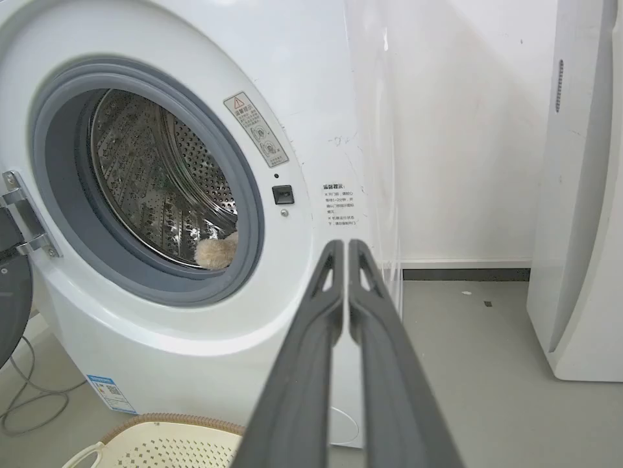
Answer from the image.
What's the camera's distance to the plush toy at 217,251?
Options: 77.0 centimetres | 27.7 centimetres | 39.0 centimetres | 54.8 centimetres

54.8 centimetres

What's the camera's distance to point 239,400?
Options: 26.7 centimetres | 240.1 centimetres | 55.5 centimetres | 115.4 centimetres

55.5 centimetres

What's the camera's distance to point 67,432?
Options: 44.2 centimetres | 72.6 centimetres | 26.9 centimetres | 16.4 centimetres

72.6 centimetres

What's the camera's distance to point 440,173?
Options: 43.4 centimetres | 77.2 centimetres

77.2 centimetres

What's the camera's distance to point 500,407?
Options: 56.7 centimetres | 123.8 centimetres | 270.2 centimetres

56.7 centimetres

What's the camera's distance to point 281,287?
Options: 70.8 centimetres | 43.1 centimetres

43.1 centimetres

